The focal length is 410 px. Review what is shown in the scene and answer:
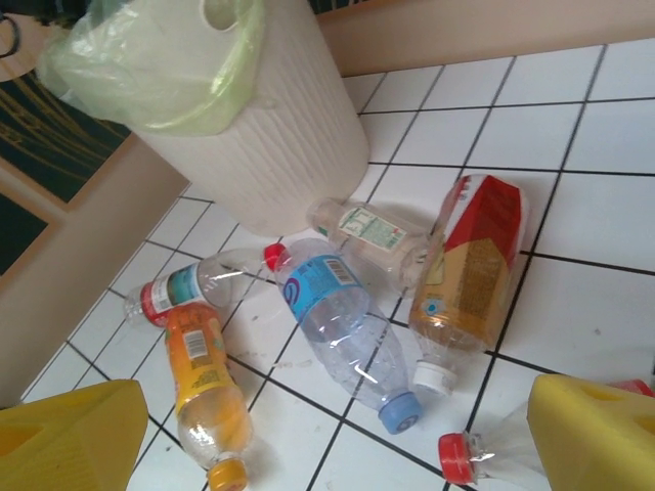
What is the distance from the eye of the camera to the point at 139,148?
29.66 inches

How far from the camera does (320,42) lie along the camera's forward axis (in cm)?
43.0

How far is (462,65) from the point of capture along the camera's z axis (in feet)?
1.86

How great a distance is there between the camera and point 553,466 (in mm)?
84

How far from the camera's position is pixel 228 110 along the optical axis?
0.37 meters

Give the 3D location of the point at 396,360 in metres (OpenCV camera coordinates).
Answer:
(0.055, 0.088, 0.321)

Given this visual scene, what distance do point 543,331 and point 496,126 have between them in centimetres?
26.1

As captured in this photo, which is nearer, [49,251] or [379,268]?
[379,268]

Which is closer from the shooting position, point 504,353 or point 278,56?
point 504,353

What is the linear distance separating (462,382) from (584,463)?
0.875 ft

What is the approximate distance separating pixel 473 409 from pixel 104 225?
2.238 feet

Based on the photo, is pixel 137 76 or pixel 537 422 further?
pixel 137 76

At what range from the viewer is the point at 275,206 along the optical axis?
1.591 ft

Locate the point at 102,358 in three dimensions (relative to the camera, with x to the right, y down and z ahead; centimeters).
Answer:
(-31.7, 15.4, 56.7)

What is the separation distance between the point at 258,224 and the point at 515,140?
320 mm

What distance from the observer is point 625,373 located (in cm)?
27.7

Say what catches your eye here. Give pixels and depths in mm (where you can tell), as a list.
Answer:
- orange bottle [200, 390]: 369 mm
- floor bottles [370, 362]: 315 mm
- red cap [456, 458]: 254 mm
- red label [465, 276]: 305 mm
- blue-labelled clear bottle [342, 327]

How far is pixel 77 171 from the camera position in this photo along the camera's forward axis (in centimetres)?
68.2
